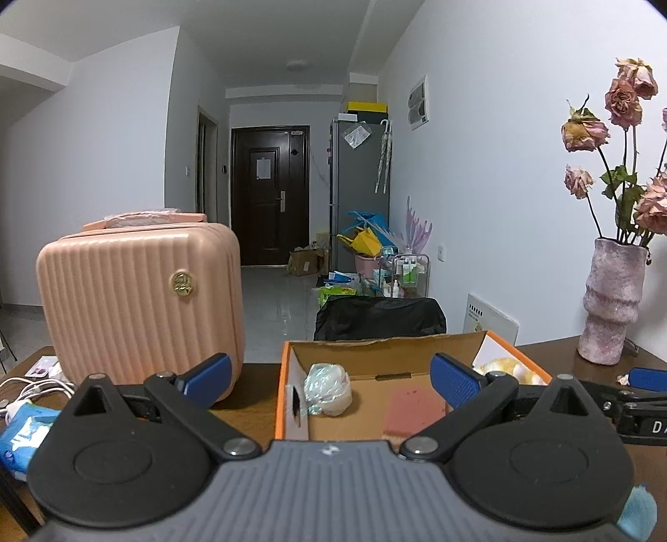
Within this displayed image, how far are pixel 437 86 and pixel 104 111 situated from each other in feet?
9.032

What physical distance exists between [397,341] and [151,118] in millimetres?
2683

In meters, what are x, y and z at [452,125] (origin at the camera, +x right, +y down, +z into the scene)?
(0.668, -0.854, 1.490)

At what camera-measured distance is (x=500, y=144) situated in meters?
1.076

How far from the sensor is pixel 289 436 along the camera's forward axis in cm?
26.2

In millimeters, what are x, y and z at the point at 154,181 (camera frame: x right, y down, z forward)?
(-1469, -806, 2188)

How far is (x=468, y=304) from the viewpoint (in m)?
1.422

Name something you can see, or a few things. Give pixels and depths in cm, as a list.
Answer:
- pink ribbed suitcase (141, 300): 31.9 cm

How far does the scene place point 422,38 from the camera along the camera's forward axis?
1666 mm

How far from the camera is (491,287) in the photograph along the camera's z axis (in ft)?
4.070

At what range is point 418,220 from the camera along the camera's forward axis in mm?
2124

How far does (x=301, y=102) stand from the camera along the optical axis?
4081 millimetres

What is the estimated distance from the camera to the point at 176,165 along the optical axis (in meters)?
2.452

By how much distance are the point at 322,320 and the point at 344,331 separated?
98mm

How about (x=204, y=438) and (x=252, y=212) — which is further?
(x=252, y=212)

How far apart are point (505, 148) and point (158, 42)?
2866 mm

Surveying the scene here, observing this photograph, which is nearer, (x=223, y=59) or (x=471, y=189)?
(x=471, y=189)

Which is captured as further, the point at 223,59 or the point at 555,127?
the point at 223,59
